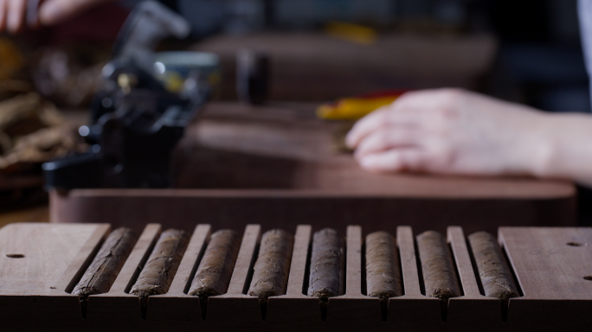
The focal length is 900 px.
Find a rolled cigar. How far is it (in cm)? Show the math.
Location: (272, 264)
Opposite edges: (262, 301), (281, 230)
Apparent size = sqrt((281 - 262)^2 + (301 - 230)^2) = 73 px
True size: about 4.3 cm
Depth = focal length * true size / apparent size = 900 * 4.3 / 73 = 53.0 cm
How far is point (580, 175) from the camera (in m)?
0.74
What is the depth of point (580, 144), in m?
0.74
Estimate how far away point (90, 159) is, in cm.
70.1
